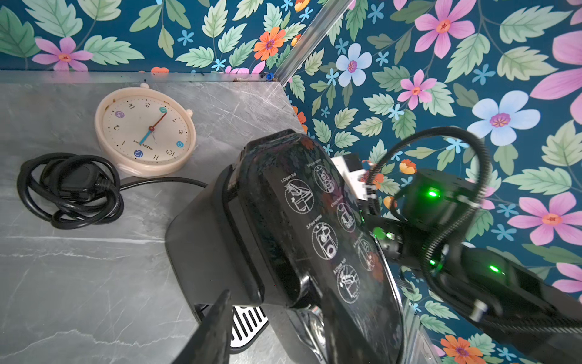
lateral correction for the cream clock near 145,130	19.9 cm to the left.
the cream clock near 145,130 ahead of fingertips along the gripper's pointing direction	23.5 cm.
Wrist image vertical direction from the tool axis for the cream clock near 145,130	Up.
